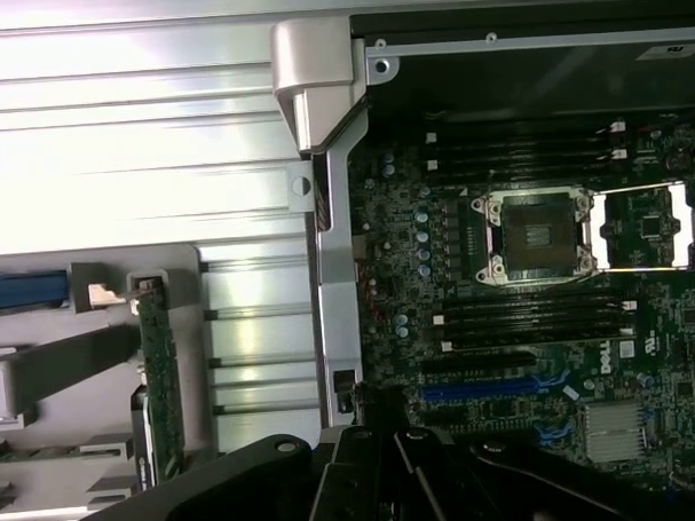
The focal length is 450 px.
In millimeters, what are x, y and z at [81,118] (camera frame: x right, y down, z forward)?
(-217, -116, 370)

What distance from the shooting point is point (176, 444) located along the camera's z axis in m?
0.329

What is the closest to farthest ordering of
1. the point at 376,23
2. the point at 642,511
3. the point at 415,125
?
the point at 642,511 < the point at 376,23 < the point at 415,125

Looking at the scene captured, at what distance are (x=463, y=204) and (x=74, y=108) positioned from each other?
32.3cm

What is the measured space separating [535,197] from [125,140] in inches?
13.08

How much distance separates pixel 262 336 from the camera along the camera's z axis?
0.370 meters

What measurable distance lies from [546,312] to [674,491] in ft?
0.597

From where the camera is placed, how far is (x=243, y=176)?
36.8 centimetres

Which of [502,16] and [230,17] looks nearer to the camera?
[502,16]

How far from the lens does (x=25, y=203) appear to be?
0.372 metres

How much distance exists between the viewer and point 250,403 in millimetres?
371

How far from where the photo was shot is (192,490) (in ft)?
0.270

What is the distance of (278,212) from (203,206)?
6.2cm

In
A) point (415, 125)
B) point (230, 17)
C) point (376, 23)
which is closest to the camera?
point (376, 23)

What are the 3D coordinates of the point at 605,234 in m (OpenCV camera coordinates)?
(0.197, -0.020, 0.340)

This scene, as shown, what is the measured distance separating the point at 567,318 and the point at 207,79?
0.345m

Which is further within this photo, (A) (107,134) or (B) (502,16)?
(A) (107,134)

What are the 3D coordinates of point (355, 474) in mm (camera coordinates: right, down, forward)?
(2, 42, 88)

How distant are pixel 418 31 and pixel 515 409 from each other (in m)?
0.286

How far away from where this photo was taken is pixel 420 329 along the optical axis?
351 mm

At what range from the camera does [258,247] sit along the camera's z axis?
1.210ft

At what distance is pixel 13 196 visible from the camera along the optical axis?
0.372 m
